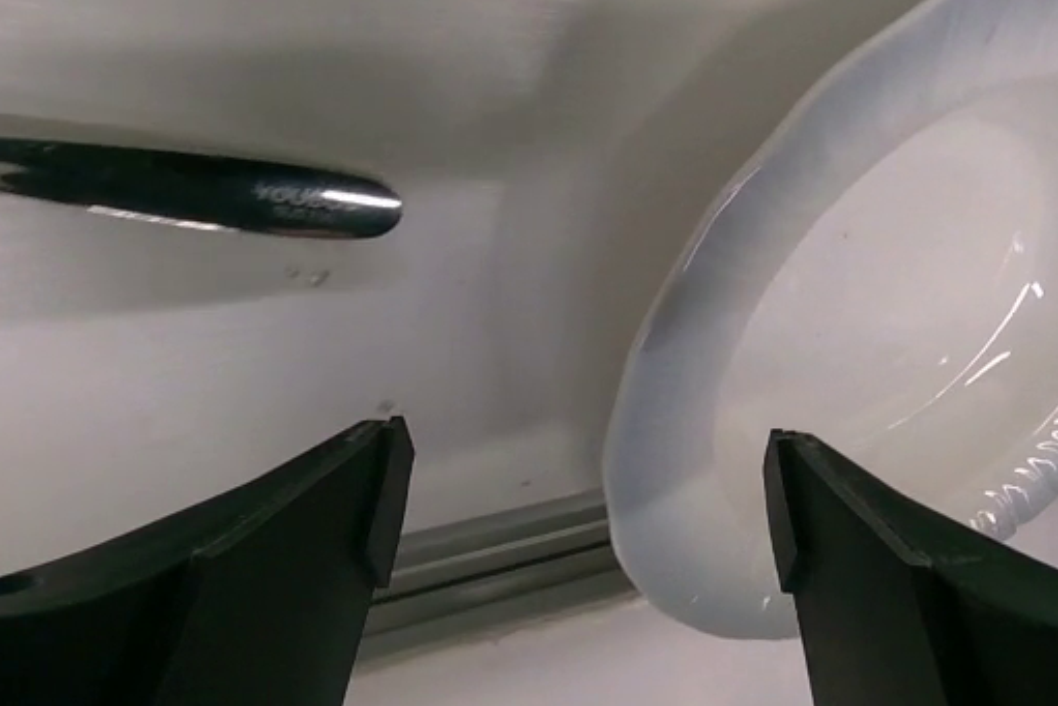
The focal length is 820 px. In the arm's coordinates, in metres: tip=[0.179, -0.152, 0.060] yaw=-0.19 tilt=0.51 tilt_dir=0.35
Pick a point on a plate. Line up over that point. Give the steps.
Plate: at (994, 226)
Where the gripper would land: (495, 309)
Error right in the picture ~ 0.158 m
Error up in the picture ~ -0.012 m (as if seen from straight overhead; perspective puts the point's pixel above the landing spot)
Picture right, in the arm's axes = (cos(yaw), sin(yaw)) = (cos(-0.19), sin(-0.19)) = (0.982, -0.189)
Picture up, in the arm's axes = (-sin(yaw), cos(yaw)) = (0.189, 0.982)
Move = error right * picture right + error up * picture up = 0.158 * (0.982, -0.189) + (-0.012) * (0.189, 0.982) = (0.153, -0.042) m
Goal = tip + move = (0.179, -0.152) + (0.153, -0.042) = (0.332, -0.194) m
Length of the move = sqrt(0.153**2 + (-0.042)**2) = 0.159 m
Already lined up (within 0.02 m)? 0.159 >= 0.02, so no
